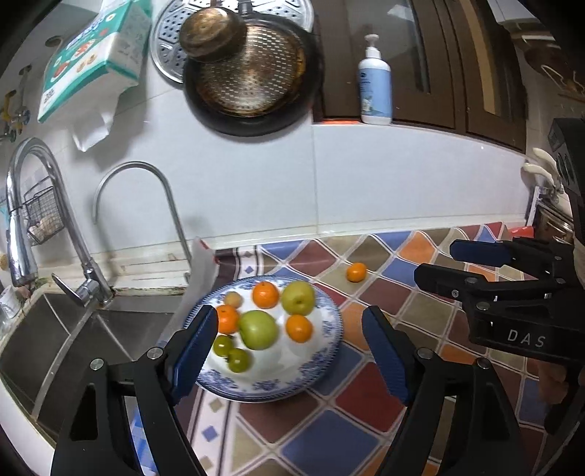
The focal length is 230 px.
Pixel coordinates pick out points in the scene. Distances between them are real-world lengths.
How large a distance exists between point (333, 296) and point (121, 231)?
47.0 cm

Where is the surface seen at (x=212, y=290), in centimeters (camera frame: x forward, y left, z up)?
(36.5, 13.3, -7.1)

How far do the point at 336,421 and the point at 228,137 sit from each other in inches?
16.57

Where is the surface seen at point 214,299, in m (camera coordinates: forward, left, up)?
(0.335, 0.119, -0.080)

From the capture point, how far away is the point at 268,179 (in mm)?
377

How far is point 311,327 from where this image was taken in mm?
262

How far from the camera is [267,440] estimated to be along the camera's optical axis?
15.7 cm

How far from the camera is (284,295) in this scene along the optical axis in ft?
0.95

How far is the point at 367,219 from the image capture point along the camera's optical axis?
0.42 meters

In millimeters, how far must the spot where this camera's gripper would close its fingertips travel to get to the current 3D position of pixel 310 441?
150

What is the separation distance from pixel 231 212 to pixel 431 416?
0.41m

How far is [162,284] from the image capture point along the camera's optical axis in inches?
16.02

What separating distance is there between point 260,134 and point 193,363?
0.34 m

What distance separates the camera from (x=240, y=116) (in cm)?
28.9

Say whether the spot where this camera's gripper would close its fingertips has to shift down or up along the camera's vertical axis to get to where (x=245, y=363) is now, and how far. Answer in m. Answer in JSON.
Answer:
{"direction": "down", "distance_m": 0.095}

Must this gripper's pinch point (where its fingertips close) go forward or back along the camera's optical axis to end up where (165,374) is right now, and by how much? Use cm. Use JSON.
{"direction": "back", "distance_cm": 6.6}

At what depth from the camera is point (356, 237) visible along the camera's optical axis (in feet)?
1.34

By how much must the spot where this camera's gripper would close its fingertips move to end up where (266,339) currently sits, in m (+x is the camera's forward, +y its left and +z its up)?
(0.114, 0.027, -0.071)

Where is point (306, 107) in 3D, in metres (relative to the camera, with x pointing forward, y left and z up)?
(0.303, -0.026, 0.222)

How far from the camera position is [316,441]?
0.15 m

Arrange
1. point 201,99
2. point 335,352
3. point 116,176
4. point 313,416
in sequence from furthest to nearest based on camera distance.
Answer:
point 116,176 > point 201,99 > point 335,352 > point 313,416

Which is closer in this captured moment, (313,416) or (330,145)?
(313,416)

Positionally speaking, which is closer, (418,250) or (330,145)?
(330,145)

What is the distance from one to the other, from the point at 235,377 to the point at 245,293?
151mm

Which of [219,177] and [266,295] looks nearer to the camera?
[266,295]

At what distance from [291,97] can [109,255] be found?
53.6 centimetres

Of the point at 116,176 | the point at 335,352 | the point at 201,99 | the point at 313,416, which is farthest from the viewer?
the point at 116,176
